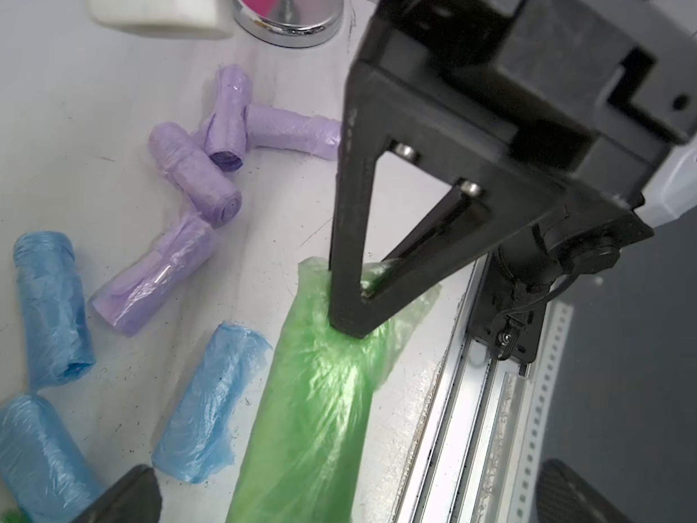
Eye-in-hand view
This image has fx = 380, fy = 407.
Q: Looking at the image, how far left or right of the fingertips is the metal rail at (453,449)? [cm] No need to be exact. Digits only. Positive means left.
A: -10
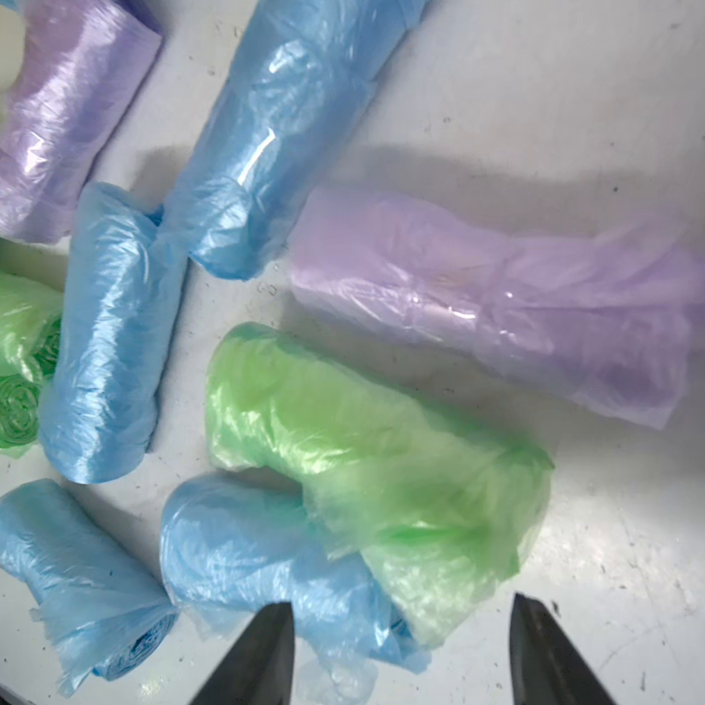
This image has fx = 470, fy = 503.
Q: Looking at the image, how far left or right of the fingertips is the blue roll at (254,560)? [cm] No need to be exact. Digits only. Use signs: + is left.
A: +5
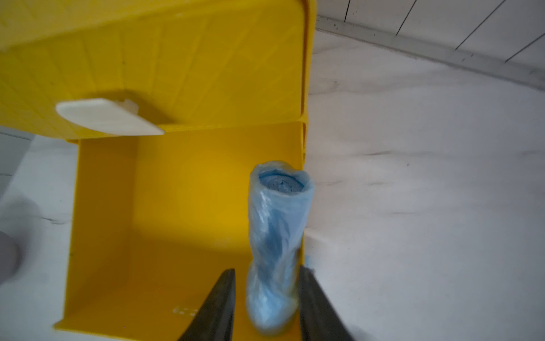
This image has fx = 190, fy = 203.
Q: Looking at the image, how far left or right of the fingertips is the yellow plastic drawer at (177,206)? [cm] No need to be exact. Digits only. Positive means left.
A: +9
